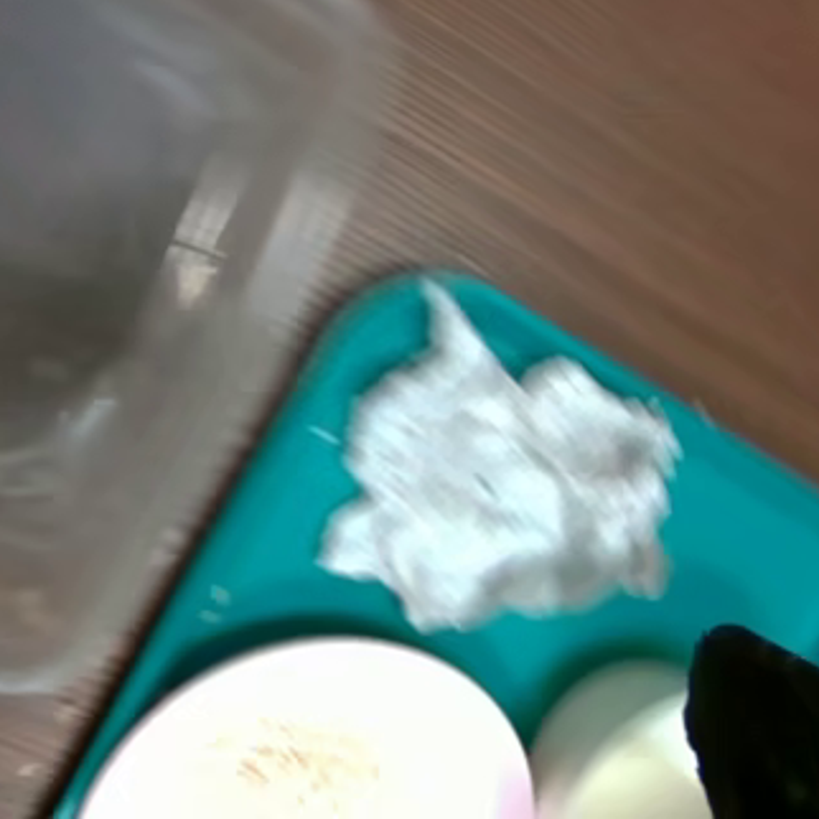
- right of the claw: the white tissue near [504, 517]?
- yep
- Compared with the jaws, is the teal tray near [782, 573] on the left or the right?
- right
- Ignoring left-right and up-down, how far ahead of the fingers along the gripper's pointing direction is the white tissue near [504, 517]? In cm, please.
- around 19.2 cm
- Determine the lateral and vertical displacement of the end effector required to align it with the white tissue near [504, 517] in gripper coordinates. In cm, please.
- right: 7.9 cm; down: 12.3 cm
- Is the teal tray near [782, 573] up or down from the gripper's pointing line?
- down
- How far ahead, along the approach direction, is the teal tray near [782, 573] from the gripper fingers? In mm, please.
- around 226 mm
